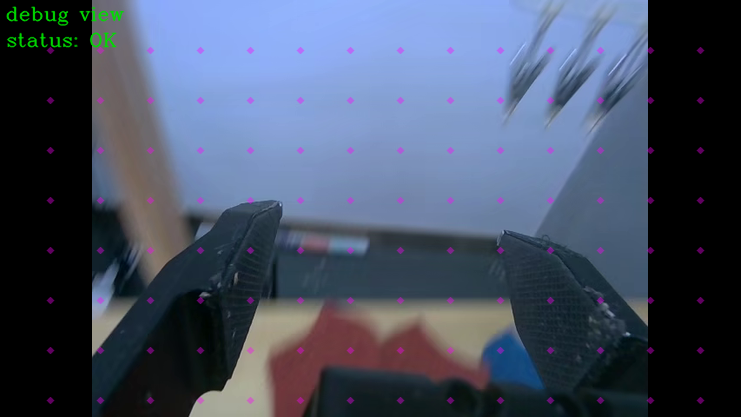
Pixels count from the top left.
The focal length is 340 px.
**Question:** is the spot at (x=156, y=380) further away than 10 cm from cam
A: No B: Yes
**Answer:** A: No

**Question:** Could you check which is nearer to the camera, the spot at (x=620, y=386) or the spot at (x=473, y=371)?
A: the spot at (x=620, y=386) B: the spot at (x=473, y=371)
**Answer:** A: the spot at (x=620, y=386)

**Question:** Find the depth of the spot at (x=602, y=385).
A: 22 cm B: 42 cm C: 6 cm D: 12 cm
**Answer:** C: 6 cm

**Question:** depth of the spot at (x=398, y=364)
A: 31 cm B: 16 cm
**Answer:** A: 31 cm

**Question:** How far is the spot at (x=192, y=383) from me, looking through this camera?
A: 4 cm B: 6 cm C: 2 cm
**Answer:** B: 6 cm

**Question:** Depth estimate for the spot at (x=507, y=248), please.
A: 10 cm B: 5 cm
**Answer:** A: 10 cm

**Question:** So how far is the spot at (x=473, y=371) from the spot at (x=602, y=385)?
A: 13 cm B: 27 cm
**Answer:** B: 27 cm

